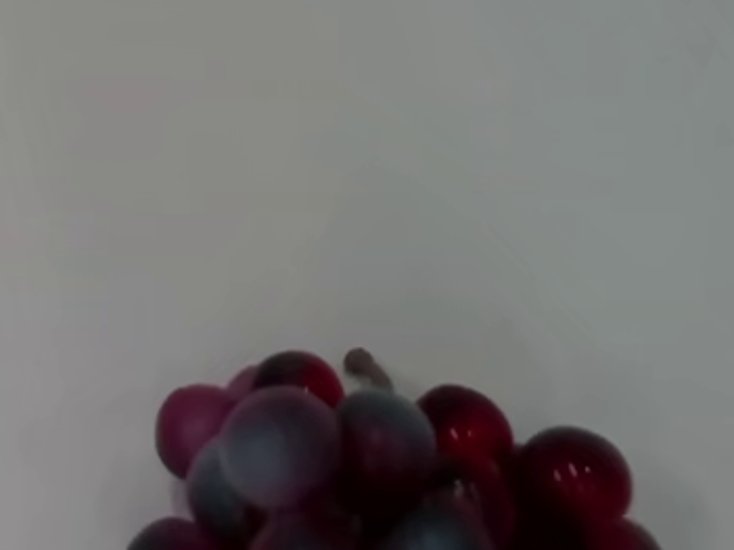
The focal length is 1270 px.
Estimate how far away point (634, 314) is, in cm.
26.0
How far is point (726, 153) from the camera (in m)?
0.276
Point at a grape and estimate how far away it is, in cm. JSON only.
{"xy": [281, 436], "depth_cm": 18.7}
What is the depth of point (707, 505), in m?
0.238
